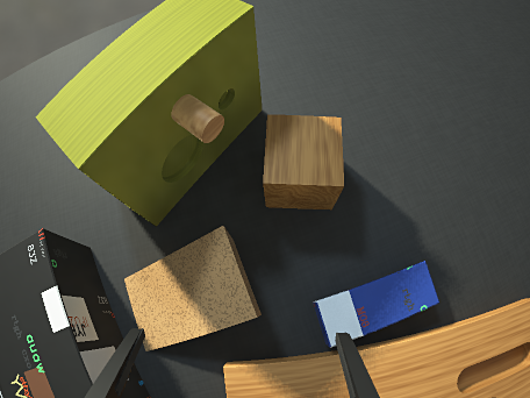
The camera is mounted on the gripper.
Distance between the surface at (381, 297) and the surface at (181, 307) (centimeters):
11.6 cm
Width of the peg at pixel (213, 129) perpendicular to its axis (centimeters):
1.6 cm
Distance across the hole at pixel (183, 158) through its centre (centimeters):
3.5 cm
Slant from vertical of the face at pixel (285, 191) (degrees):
0 degrees
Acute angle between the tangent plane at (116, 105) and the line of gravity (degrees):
90 degrees
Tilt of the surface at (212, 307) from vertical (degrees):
63 degrees
